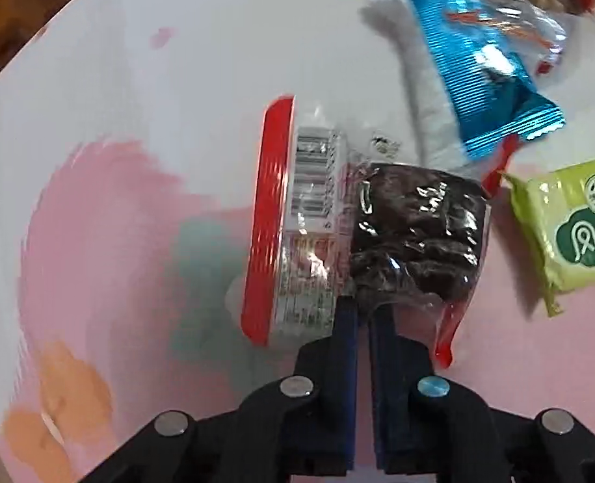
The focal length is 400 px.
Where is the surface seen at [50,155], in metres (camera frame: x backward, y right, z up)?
(-0.175, -0.129, 0.041)

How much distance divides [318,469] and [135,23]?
20.4cm

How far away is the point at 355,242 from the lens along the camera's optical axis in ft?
0.371

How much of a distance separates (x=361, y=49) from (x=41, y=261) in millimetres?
176

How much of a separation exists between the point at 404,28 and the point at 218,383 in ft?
0.479

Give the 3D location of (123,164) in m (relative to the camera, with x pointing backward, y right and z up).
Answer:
(-0.161, -0.077, 0.032)

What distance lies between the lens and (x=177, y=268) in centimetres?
14.9

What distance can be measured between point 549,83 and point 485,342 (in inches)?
3.92

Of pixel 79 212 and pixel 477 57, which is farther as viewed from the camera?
pixel 79 212

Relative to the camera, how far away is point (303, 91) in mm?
144

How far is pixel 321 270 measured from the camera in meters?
0.116

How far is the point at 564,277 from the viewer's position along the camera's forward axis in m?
0.100

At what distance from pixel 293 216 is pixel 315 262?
0.049 feet

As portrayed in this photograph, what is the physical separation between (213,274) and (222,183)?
3.4 centimetres

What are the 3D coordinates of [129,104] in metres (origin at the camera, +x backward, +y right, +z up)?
(-0.164, -0.078, 0.060)

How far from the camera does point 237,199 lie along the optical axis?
0.146 m

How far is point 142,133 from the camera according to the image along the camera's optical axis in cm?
16.0

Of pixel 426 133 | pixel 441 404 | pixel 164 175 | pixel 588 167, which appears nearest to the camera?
pixel 441 404

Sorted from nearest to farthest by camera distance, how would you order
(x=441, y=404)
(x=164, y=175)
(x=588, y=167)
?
(x=441, y=404) → (x=588, y=167) → (x=164, y=175)

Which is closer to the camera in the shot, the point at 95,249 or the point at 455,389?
the point at 455,389

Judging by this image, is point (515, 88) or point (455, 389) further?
point (515, 88)

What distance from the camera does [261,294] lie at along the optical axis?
0.122 meters

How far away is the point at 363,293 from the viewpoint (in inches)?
4.45
